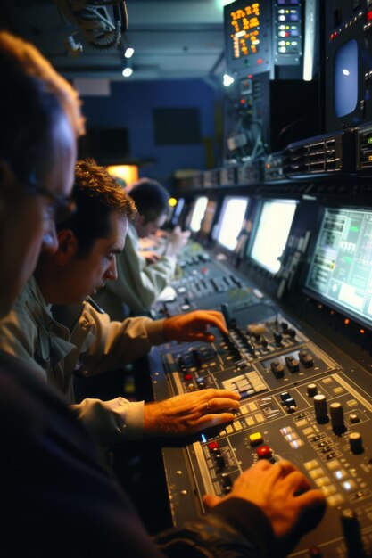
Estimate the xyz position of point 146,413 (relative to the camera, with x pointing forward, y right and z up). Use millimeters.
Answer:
(1108, -105, -358)

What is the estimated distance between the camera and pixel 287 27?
6.77 ft

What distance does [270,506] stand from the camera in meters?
0.71

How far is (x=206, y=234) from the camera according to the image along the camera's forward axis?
3.62m

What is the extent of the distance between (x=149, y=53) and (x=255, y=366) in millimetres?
4509

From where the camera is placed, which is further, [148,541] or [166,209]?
[166,209]

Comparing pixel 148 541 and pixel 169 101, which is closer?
pixel 148 541

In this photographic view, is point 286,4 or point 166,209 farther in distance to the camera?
point 166,209

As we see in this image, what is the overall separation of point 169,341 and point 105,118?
20.4 ft

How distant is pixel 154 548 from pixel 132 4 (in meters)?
3.74

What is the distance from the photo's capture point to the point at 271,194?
7.19 ft

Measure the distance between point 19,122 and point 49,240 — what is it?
22 cm

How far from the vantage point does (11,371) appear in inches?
21.1

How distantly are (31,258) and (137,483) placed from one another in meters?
1.87

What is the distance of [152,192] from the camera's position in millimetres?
3156

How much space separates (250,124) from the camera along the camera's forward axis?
2.54m

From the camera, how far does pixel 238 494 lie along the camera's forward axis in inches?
29.5

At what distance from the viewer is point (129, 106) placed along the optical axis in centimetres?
701

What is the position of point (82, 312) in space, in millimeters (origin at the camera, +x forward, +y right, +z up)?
(1552, -386, -125)

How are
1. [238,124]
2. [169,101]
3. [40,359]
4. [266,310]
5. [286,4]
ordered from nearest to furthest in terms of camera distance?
[40,359] < [266,310] < [286,4] < [238,124] < [169,101]

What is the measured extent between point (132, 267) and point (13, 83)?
5.80 ft

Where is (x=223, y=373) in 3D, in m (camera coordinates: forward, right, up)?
(1.32, 0.12, -0.30)

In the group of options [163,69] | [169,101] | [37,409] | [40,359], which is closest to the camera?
[37,409]
